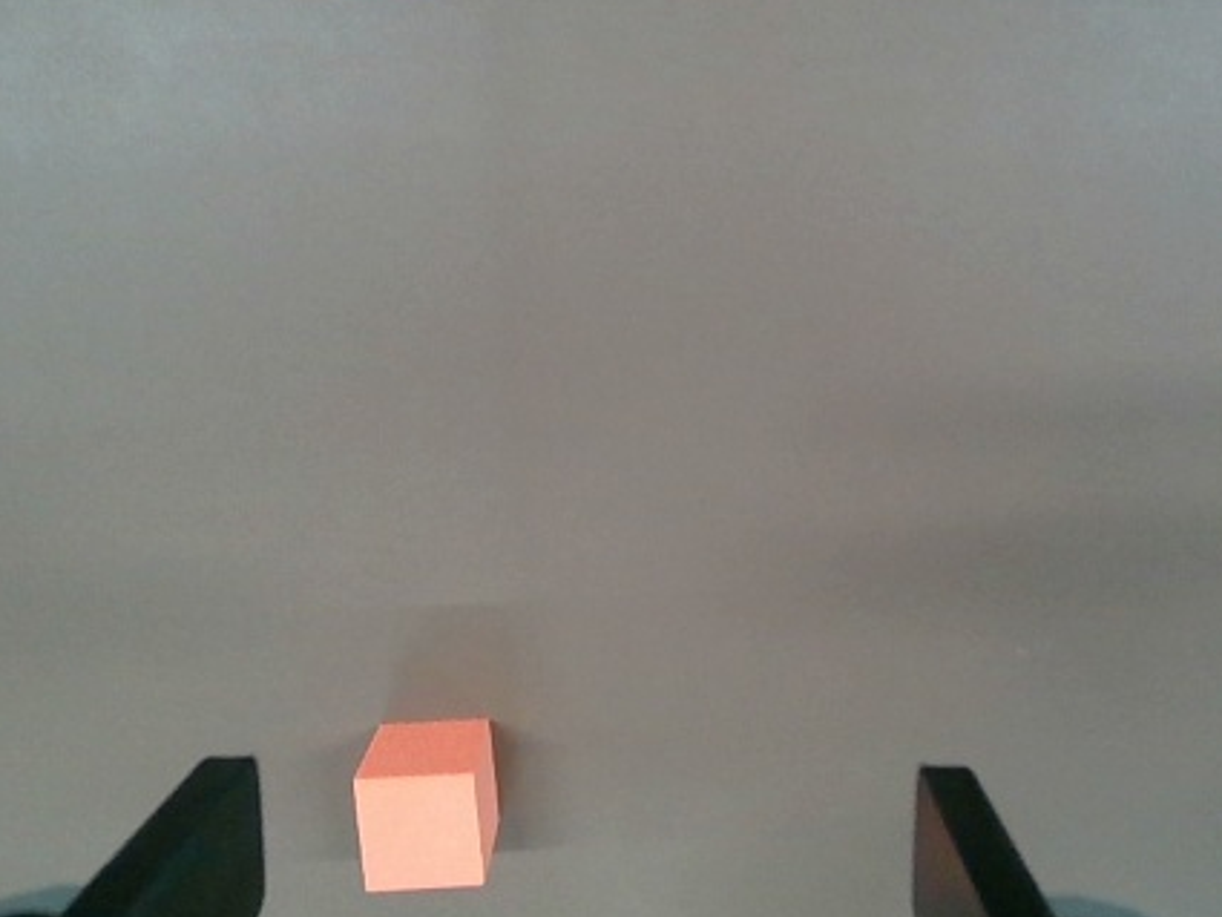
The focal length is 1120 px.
Input: Guess how far the orange block is from the lens.
(A) 115.7 cm (B) 55.1 cm
Output: (B) 55.1 cm
Input: Edge to edge, how wide is the orange block?
(A) 3.5 cm (B) 6.9 cm
Output: (B) 6.9 cm
